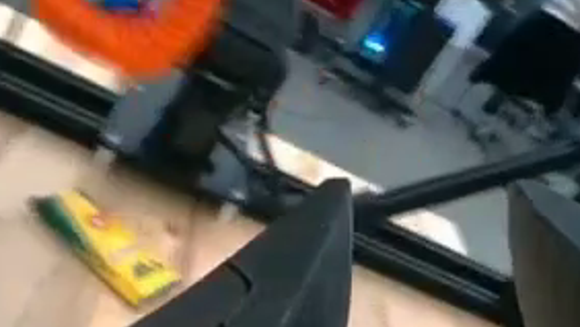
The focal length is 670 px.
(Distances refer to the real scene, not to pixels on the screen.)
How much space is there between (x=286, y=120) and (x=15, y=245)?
2.682 metres

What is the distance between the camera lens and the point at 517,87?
3.975 metres

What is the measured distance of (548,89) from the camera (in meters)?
3.932

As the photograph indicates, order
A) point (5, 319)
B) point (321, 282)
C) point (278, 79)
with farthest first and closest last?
1. point (278, 79)
2. point (5, 319)
3. point (321, 282)

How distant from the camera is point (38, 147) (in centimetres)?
51.7

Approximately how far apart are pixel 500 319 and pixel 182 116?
0.370 meters

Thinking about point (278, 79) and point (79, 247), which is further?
point (278, 79)

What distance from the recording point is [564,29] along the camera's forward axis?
3.790m

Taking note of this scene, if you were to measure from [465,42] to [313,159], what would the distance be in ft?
11.375

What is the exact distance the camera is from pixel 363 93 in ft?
13.029

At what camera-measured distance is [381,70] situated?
4000 millimetres

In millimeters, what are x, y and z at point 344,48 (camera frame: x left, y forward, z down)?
(-336, 3996, -701)

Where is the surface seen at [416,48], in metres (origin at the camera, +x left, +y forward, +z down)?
(-0.766, 3.926, -0.695)

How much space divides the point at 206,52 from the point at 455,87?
373.8 centimetres

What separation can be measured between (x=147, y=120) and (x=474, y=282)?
0.357 metres

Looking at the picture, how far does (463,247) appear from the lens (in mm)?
751

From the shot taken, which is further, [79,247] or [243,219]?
[243,219]

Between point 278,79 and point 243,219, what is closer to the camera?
point 278,79

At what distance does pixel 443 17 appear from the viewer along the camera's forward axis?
12.716 ft

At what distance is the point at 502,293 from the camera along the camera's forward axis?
2.192ft

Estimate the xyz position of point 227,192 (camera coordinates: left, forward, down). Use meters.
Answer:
(0.049, 0.557, 0.022)

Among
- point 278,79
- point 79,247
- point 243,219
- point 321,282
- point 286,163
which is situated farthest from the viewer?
point 286,163

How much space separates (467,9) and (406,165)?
1167mm
